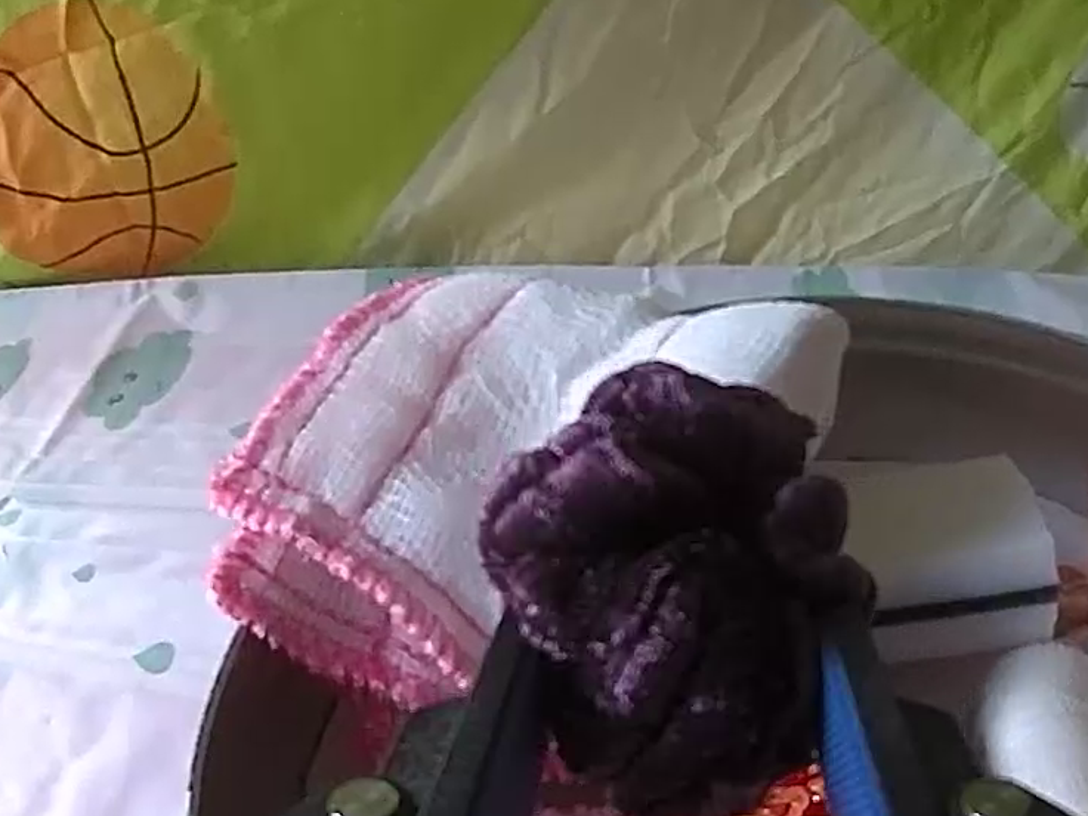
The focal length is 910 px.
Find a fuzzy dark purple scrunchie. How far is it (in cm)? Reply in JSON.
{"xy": [668, 552], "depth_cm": 11.0}
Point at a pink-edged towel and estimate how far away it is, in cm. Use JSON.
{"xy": [355, 491], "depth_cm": 16.6}
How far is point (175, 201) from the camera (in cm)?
35.5
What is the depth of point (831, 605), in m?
0.116
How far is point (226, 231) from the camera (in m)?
0.373
